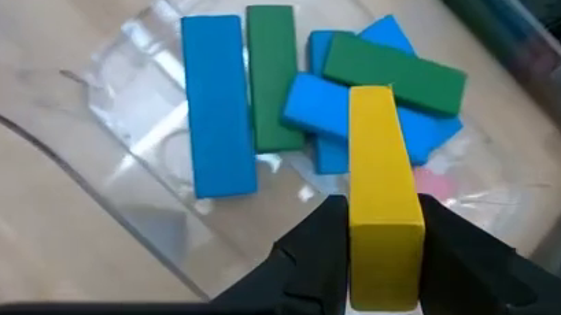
Give me the depth of the long yellow block near column 380, row 188.
a) 3.8 inches b) 2.4 inches
a)
Quick one: depth of point column 109, row 60?
a) 13.4 inches b) 9.3 inches
b)
Report the depth value at point column 406, row 271.
a) 2.4 inches b) 3.5 inches c) 1.6 inches
b)
For this image, determine the depth of point column 413, row 160.
a) 16.0 inches b) 29.4 inches c) 8.7 inches d) 54.1 inches
c)
How far does the camera sit from point column 231, row 240?
a) 4.4 inches b) 19.6 inches c) 9.3 inches
c)
